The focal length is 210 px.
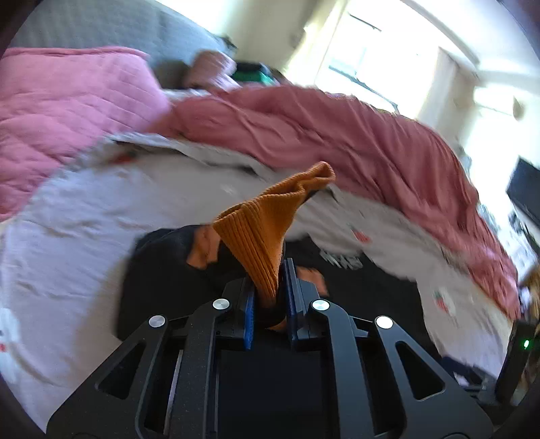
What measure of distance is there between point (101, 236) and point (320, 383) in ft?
1.081

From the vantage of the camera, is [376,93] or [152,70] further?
[376,93]

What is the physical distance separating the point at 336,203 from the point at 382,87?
3.287m

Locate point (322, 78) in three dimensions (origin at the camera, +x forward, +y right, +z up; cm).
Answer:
(217.3, 67.1, 173.5)

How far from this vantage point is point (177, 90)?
2.895 feet

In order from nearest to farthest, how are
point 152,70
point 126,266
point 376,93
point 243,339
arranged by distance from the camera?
1. point 243,339
2. point 126,266
3. point 152,70
4. point 376,93

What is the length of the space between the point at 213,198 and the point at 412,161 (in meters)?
0.644

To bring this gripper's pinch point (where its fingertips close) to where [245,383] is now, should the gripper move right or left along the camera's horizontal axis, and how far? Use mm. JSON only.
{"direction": "left", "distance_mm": 21}

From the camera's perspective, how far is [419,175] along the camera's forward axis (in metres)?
0.595

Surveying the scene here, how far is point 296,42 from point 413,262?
2.757 metres

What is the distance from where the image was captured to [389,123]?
21.43 inches

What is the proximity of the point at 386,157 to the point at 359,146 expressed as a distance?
0.106 metres

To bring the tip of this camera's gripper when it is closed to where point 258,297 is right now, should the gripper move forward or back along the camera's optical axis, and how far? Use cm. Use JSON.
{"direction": "back", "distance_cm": 3.9}

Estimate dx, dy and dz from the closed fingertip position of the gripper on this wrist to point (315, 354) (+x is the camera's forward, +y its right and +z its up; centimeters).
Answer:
(5.9, 5.1, -12.0)

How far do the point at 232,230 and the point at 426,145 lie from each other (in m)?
0.775

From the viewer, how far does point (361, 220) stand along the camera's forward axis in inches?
20.91

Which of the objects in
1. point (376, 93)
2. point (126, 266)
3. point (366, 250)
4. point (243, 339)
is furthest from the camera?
point (376, 93)

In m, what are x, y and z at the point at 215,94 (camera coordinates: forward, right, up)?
(0.702, -0.215, 0.477)

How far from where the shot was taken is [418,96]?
92.64 inches

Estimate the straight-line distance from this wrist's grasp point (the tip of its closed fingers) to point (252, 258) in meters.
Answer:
0.044

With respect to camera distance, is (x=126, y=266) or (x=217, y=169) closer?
(x=126, y=266)

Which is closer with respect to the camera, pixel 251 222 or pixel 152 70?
pixel 251 222

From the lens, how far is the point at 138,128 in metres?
0.467

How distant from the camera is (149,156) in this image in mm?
399

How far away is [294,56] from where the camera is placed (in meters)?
2.022

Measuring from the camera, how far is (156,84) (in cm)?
52.9

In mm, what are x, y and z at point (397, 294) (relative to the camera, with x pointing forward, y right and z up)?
(321, 242, -149)
